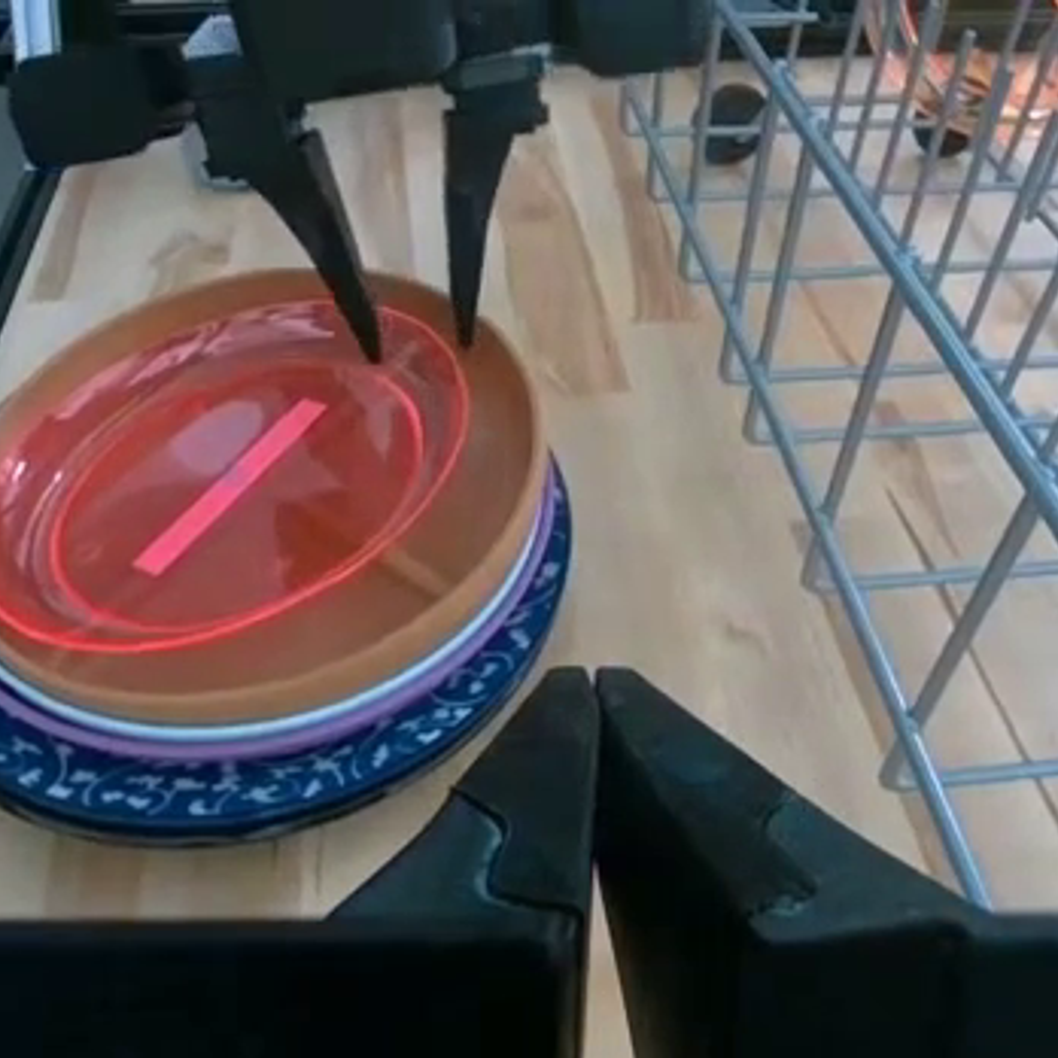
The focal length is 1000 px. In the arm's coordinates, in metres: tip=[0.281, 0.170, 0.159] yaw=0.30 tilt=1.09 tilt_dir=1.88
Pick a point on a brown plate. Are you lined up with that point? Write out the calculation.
Brown plate: pixel (466, 594)
Where the gripper would land, going straight down: below the picture
Offset right in the picture ~ -0.029 m
Offset up in the picture ~ 0.112 m
Picture right, in the arm's axes = (cos(yaw), sin(yaw)) = (cos(0.30), sin(0.30)) = (0.955, 0.296)
Picture up, in the arm's axes = (-sin(yaw), cos(yaw)) = (-0.296, 0.955)
Move = offset right * picture right + offset up * picture up = -0.029 * (0.955, 0.296) + 0.112 * (-0.296, 0.955) = (-0.061, 0.098) m
New position = tip + move = (0.281, 0.170) + (-0.061, 0.098) = (0.220, 0.268) m
Length of the move = sqrt((-0.061)**2 + 0.098**2) = 0.115 m
Lined up (within 0.02 m)? 0.115 >= 0.02, so no
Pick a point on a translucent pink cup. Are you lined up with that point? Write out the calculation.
Translucent pink cup: pixel (214, 484)
Where the gripper would land, going straight down: below the picture
Offset right in the picture ~ -0.112 m
Offset up in the picture ~ 0.165 m
Picture right, in the arm's axes = (cos(yaw), sin(yaw)) = (cos(0.30), sin(0.30)) = (0.955, 0.296)
Picture up, in the arm's axes = (-sin(yaw), cos(yaw)) = (-0.296, 0.955)
Move = offset right * picture right + offset up * picture up = -0.112 * (0.955, 0.296) + 0.165 * (-0.296, 0.955) = (-0.156, 0.124) m
New position = tip + move = (0.281, 0.170) + (-0.156, 0.124) = (0.125, 0.294) m
Length of the move = sqrt((-0.156)**2 + 0.124**2) = 0.199 m
Lined up (within 0.02 m)? 0.199 >= 0.02, so no
